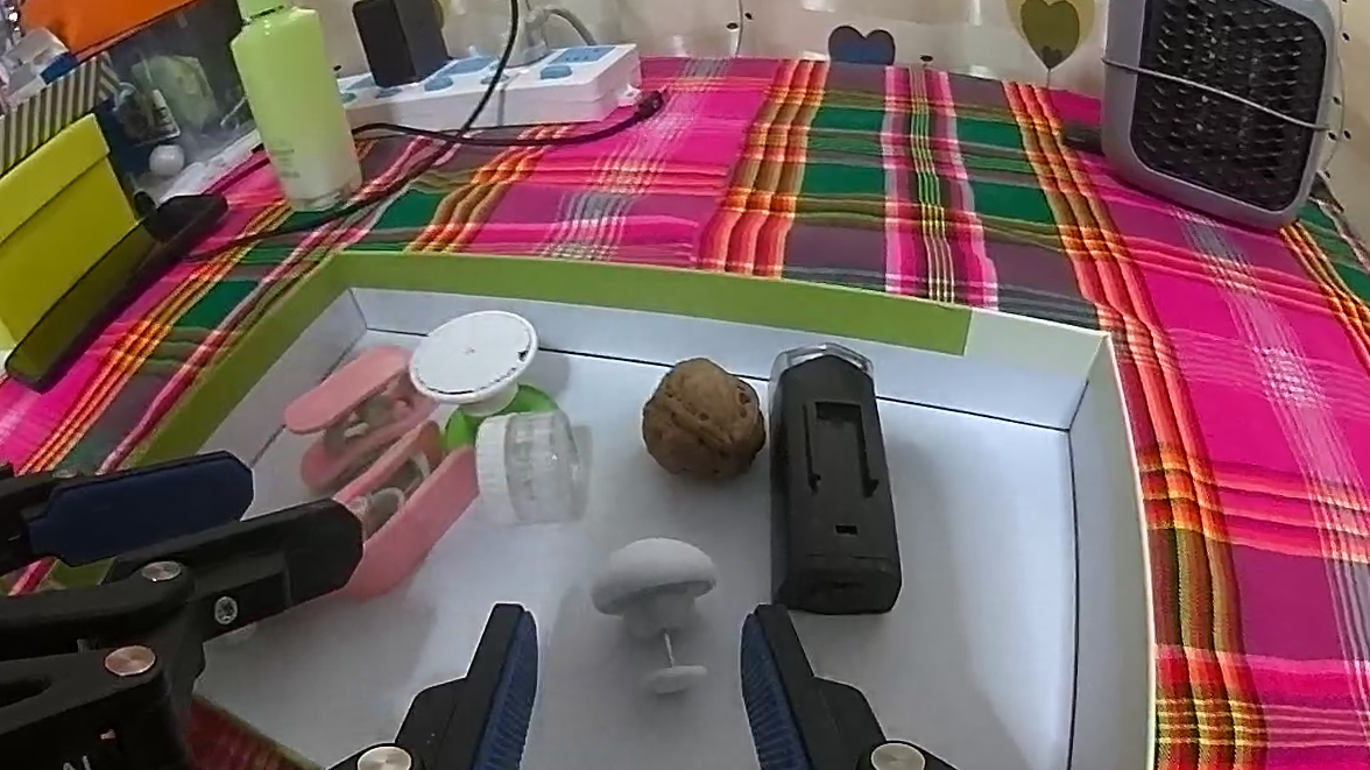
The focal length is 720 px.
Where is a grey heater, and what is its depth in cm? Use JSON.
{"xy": [1184, 92], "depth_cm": 21.2}
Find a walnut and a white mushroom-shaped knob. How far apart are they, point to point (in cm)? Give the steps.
Walnut: at (705, 424), depth ~ 16.2 cm
White mushroom-shaped knob: at (652, 581), depth ~ 13.6 cm
Gap in the image plane ~ 3.3 cm
Depth gap = 16.2 - 13.6 = 2.6 cm
Total distance = sqrt(gap in the image plane**2 + depth gap**2) = sqrt(3.3**2 + 2.6**2) = 4.2 cm
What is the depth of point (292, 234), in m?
0.33
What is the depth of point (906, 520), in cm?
16.2
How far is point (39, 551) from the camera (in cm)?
11.1
